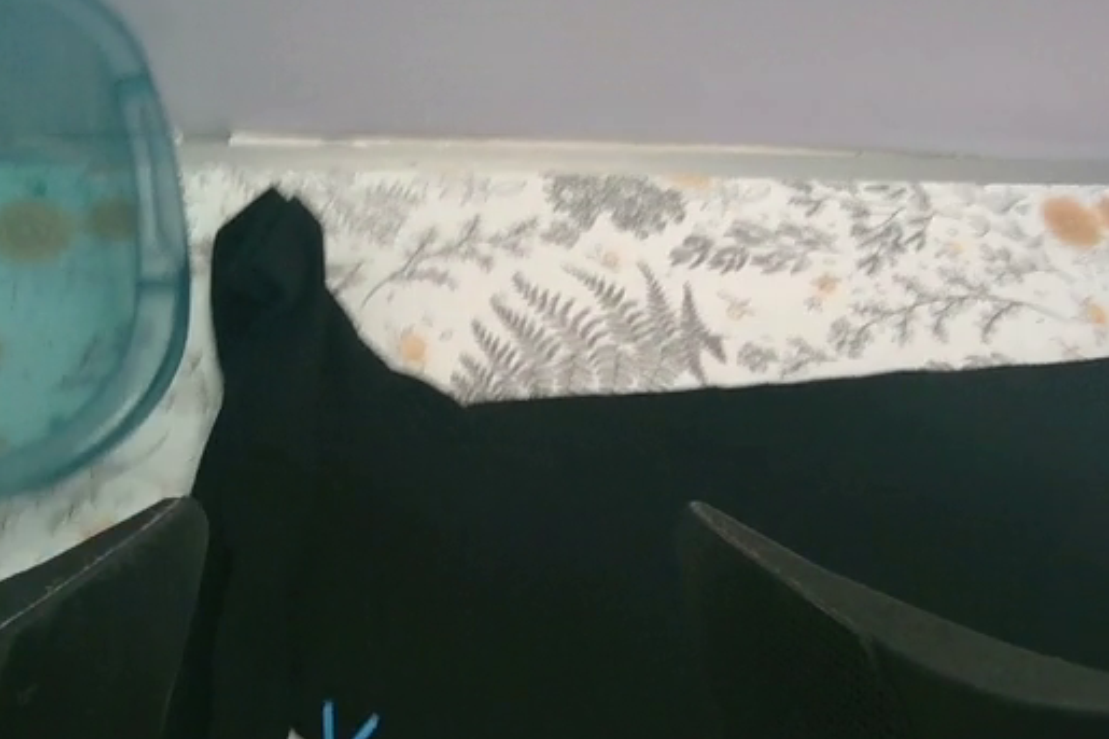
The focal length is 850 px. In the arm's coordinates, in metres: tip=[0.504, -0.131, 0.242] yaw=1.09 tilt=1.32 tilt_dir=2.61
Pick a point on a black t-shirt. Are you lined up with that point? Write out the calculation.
Black t-shirt: pixel (466, 727)
Spot straight below the gripper: (345, 688)
Error right in the picture ≈ 0.050 m
Error up in the picture ≈ -0.014 m
Picture right, in the arm's axes = (cos(yaw), sin(yaw)) = (cos(1.09), sin(1.09)) = (0.462, 0.887)
Picture up, in the arm's axes = (-sin(yaw), cos(yaw)) = (-0.887, 0.462)
Move = error right × picture right + error up × picture up = 0.050 × (0.462, 0.887) + (-0.014) × (-0.887, 0.462) = (0.036, 0.038) m
New position = tip + move = (0.504, -0.131) + (0.036, 0.038) = (0.540, -0.093) m
Distance to move = √(0.036² + 0.038²) = 0.052 m
Lined up (within 0.02 m)? 0.052 ≥ 0.02, so no
